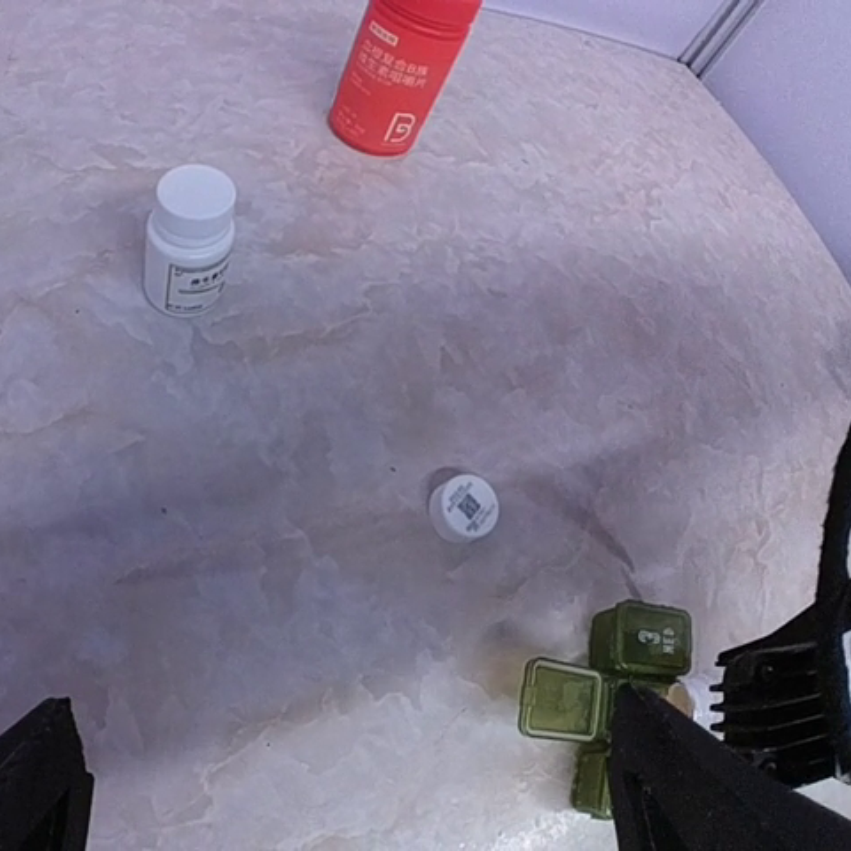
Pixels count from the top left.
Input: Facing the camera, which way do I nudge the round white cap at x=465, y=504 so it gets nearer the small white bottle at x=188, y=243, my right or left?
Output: Right.
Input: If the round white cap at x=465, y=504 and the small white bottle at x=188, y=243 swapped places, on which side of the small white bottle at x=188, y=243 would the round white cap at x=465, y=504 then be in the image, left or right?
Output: Left.
